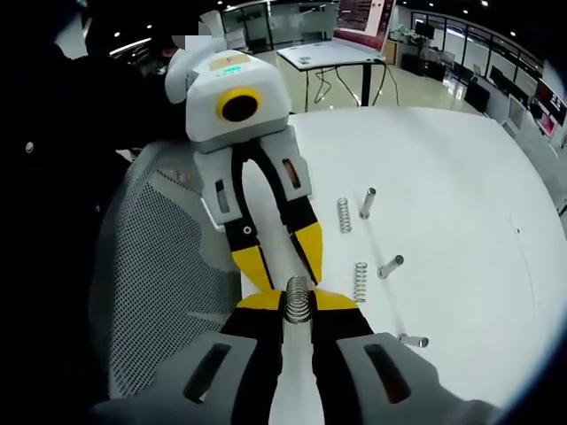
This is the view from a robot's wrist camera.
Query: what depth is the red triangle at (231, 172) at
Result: The camera can't see the red triangle from here.
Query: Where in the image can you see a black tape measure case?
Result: I'd need a view that shows the black tape measure case, and this one doesn't.
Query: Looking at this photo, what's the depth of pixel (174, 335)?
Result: Pixel (174, 335) appears at a camera distance of 0.149 m.
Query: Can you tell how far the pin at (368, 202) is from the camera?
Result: The pin at (368, 202) appears at a camera distance of 0.235 m.
